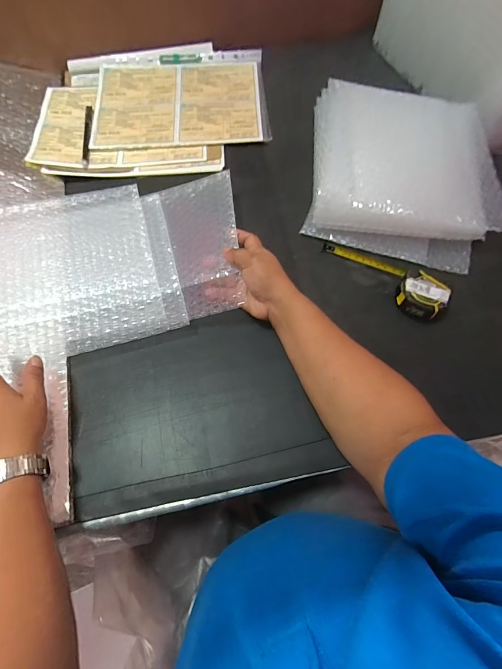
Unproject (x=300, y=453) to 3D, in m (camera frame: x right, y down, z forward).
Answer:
(0.054, 0.134, 0.370)

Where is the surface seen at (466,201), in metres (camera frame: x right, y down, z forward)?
(0.290, -0.178, 0.478)

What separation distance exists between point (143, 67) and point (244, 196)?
361 millimetres

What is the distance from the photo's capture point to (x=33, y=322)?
0.414 metres

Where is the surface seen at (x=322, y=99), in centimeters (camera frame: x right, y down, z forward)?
(11.2, -37.1, 56.0)

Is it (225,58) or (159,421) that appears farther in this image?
(225,58)

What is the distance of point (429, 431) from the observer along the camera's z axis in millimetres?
312

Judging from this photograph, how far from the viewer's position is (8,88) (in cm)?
61.7

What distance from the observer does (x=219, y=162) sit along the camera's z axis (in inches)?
22.51

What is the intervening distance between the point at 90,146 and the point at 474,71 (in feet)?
2.061

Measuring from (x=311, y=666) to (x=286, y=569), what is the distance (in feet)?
0.335

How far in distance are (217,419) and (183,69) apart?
0.666 m

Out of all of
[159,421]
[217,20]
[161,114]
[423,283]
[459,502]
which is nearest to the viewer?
[459,502]

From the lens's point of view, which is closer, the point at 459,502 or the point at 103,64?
the point at 459,502

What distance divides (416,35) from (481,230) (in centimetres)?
40.9

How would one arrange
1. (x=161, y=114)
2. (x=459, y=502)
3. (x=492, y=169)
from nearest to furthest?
(x=459, y=502), (x=492, y=169), (x=161, y=114)

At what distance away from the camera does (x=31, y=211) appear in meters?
0.477

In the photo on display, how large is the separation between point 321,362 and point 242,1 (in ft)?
2.441

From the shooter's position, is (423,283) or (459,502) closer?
(459,502)

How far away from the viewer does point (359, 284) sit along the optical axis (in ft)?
1.565

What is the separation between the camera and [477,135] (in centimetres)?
52.9

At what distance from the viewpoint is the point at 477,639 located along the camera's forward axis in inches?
6.22

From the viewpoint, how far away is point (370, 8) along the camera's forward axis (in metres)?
0.675
